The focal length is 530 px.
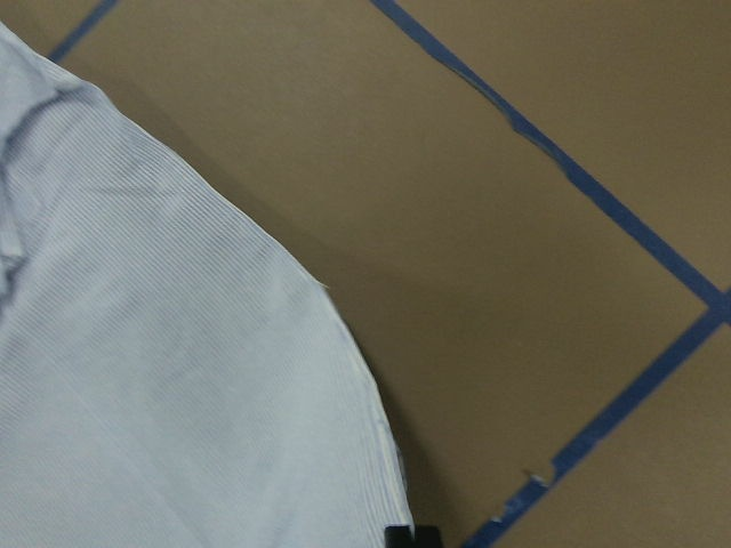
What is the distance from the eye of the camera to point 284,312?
0.301 meters

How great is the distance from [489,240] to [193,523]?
0.738ft

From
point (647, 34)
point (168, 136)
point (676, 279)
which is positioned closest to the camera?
point (676, 279)

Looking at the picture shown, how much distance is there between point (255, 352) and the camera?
11.82 inches

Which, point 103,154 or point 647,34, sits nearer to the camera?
point 647,34

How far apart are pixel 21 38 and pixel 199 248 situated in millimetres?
208

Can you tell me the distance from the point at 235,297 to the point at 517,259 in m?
0.161

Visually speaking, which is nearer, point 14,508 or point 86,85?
point 14,508

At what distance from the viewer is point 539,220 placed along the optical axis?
0.287 metres

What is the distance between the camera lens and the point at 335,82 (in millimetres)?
319

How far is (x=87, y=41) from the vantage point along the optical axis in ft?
1.159

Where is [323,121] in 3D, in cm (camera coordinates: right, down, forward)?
(-2.6, -9.0, 31.6)

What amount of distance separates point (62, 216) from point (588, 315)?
0.321 metres

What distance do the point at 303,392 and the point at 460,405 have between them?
8.5cm

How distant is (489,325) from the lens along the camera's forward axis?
283 millimetres

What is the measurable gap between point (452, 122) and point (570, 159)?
68 mm

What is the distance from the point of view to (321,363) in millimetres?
289

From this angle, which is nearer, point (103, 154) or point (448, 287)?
point (448, 287)

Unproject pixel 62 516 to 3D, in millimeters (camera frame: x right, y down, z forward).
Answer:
(-176, 141, 303)

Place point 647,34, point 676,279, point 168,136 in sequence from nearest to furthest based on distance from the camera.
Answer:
point 676,279 < point 647,34 < point 168,136

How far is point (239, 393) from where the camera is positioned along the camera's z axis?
298mm

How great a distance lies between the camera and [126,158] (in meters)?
0.333

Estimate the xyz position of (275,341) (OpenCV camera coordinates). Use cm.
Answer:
(-5.2, 4.0, 29.9)
